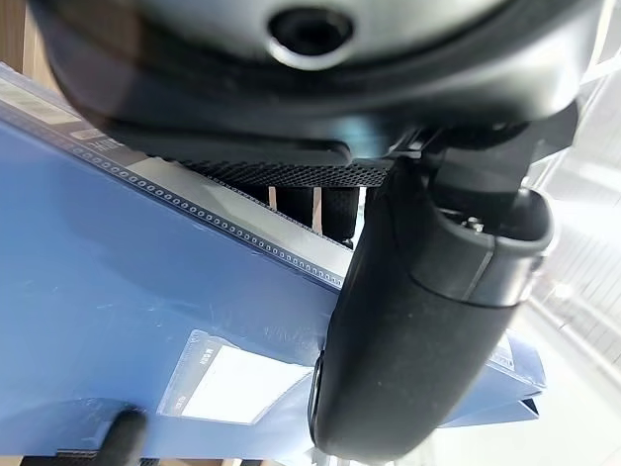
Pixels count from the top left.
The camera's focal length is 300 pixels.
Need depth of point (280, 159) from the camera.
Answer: 0.063 m.
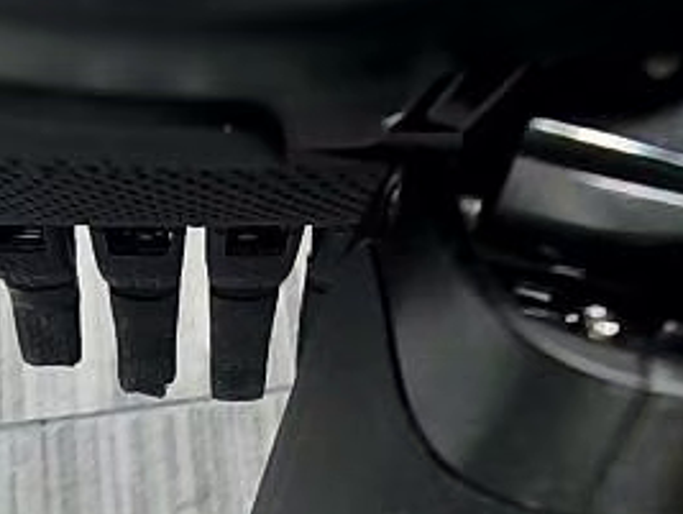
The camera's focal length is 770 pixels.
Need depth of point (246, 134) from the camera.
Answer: 0.062 m.
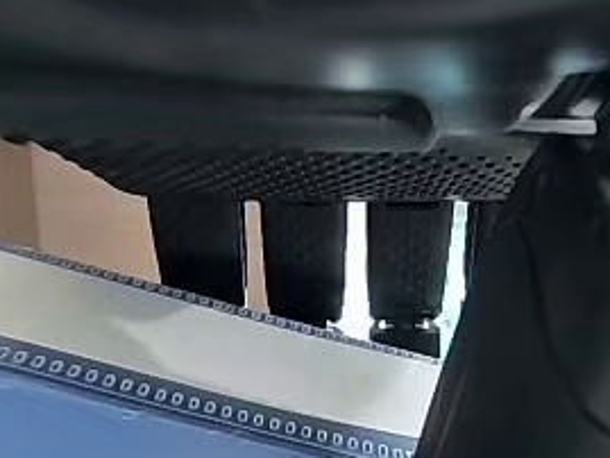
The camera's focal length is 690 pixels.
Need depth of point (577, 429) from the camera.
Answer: 0.061 m.
